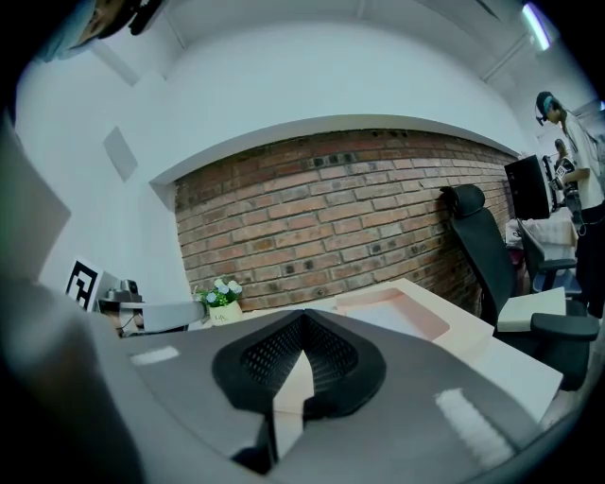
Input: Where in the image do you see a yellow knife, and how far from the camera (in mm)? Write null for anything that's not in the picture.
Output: null
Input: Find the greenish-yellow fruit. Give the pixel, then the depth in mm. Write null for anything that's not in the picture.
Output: null
Input: Could you estimate how far the brick wall at 321,228 is from the camera in mm? Write null for anything that's not in the picture.
Output: 555 mm.
Input: Give the range difference of point 218,207 relative to point 424,290. (in mm)
Output: 281 mm.
